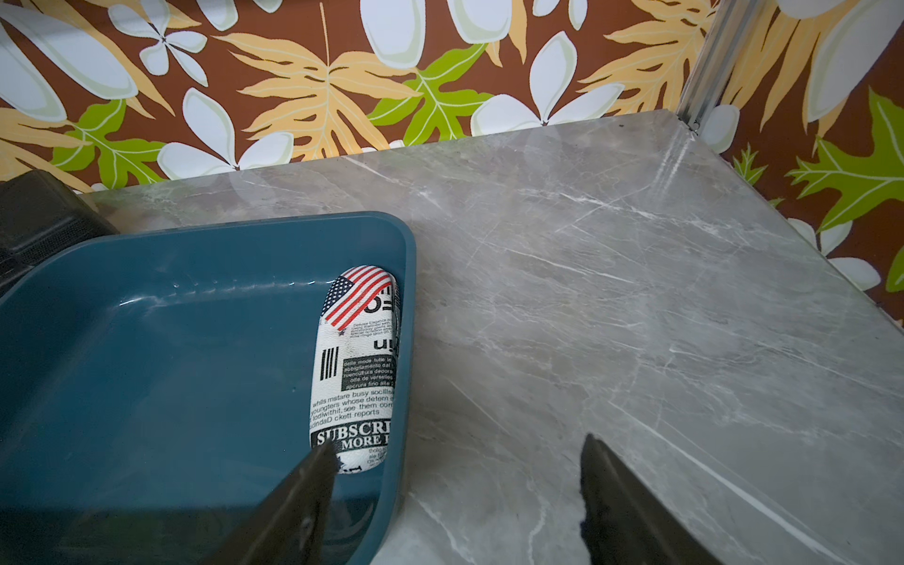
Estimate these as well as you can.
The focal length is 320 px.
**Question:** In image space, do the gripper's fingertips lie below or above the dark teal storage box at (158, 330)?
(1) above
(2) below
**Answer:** (2) below

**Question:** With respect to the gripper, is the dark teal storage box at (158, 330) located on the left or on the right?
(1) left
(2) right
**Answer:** (1) left

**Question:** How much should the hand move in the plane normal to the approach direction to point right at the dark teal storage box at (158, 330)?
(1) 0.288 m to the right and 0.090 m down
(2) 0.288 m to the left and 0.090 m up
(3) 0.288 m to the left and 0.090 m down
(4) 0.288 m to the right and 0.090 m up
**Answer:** (3) 0.288 m to the left and 0.090 m down

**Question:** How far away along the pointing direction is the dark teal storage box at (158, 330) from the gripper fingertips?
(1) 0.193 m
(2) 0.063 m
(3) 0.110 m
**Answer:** (1) 0.193 m

